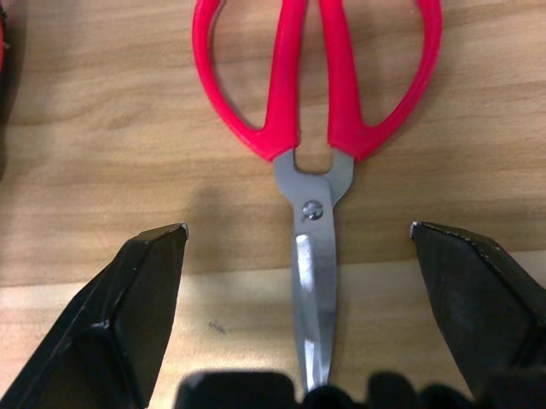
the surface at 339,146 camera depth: 0.112 m
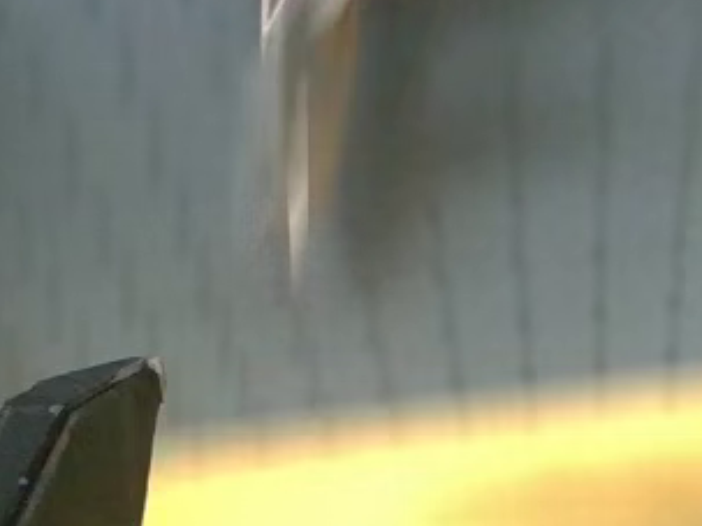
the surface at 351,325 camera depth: 0.295 m
